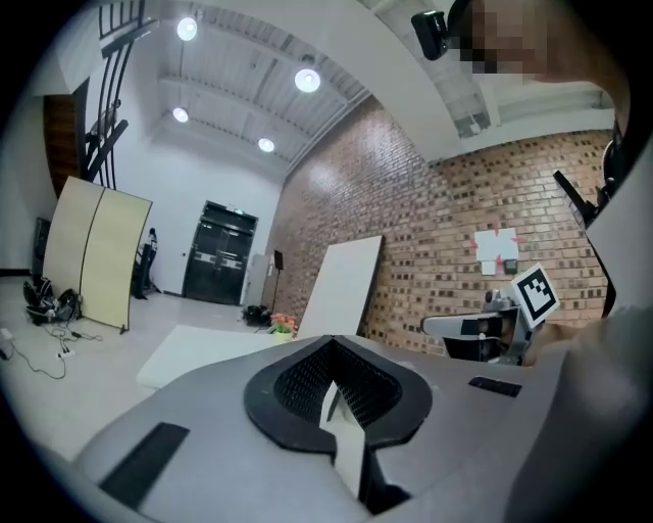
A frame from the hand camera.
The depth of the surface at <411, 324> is 113 centimeters.
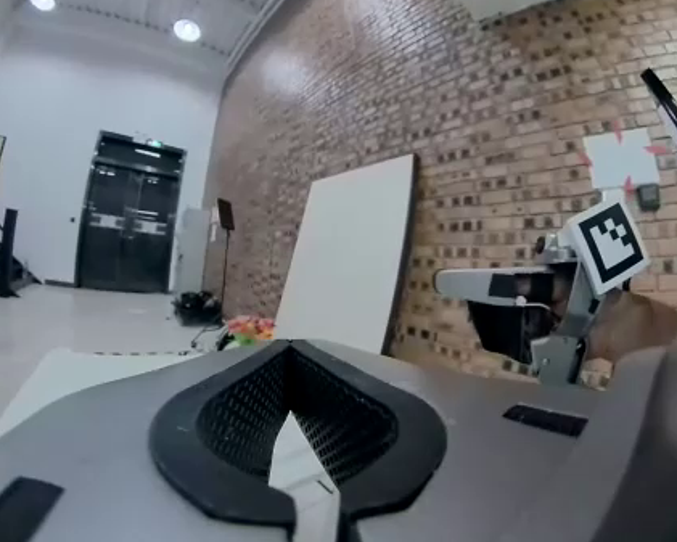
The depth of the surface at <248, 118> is 308 centimeters.
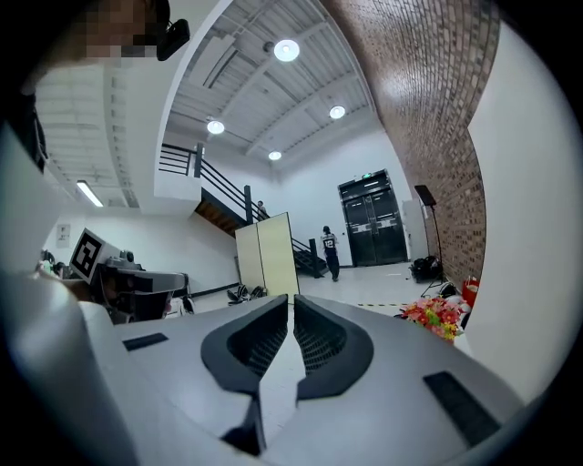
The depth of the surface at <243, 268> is 338 centimeters.
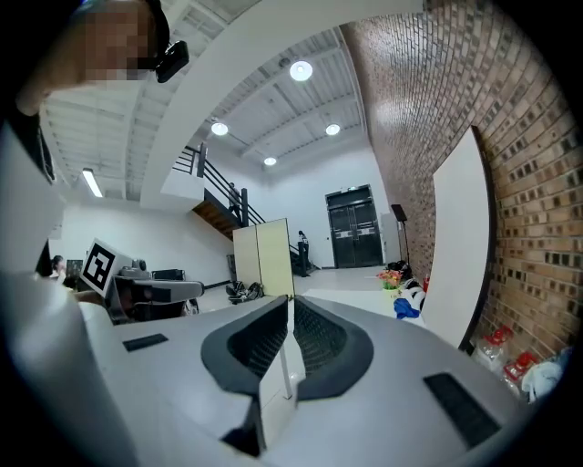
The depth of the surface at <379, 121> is 264 centimeters.
